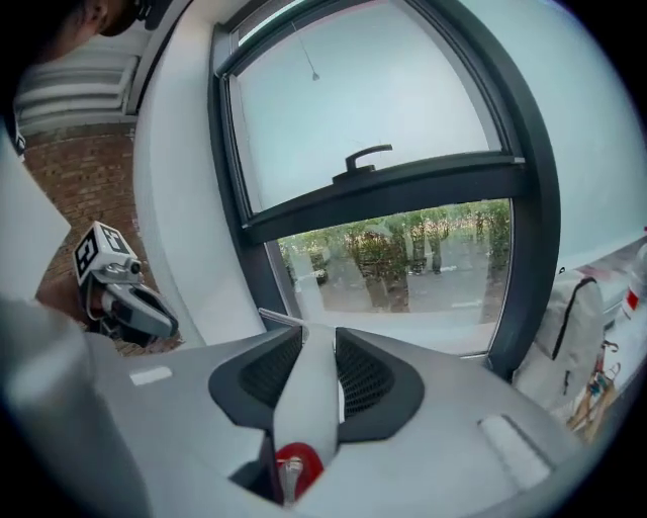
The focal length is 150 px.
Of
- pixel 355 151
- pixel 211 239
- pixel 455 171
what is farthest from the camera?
pixel 211 239

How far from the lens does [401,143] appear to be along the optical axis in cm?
32.2

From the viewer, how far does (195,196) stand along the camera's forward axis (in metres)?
0.426

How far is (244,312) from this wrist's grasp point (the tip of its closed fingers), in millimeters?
553

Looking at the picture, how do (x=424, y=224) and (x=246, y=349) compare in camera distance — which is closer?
(x=246, y=349)

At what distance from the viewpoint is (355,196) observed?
14.58 inches

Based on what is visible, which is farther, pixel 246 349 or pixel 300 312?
pixel 300 312

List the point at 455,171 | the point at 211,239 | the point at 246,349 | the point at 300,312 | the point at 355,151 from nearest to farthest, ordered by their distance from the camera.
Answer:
the point at 246,349, the point at 455,171, the point at 355,151, the point at 211,239, the point at 300,312

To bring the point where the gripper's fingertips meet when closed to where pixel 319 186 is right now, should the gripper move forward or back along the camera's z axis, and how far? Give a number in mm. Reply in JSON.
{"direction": "forward", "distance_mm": 350}

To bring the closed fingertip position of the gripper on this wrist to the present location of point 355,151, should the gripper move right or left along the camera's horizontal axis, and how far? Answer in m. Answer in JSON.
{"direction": "right", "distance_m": 0.101}

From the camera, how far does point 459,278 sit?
0.390 m

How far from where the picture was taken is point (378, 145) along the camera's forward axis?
1.143 ft

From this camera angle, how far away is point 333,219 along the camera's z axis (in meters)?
0.420

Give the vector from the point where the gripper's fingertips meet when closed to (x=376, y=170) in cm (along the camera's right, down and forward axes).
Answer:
(14.1, -26.5, 23.1)

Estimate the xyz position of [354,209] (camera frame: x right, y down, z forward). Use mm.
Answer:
(84, -121, 386)

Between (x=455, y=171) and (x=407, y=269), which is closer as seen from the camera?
(x=455, y=171)

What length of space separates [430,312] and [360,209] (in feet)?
1.431

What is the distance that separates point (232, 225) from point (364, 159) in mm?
508

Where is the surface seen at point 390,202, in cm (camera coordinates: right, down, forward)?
(16.6, -12.9, 34.2)

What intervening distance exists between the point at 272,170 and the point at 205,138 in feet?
1.141

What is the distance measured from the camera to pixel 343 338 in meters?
0.094

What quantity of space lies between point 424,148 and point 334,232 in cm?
38.1

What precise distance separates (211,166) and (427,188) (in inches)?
28.79

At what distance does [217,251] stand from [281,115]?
0.548 m

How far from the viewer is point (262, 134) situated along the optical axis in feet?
1.596

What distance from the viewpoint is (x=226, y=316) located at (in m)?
0.475

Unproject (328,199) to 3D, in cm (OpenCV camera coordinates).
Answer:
(1.6, -15.2, 39.6)
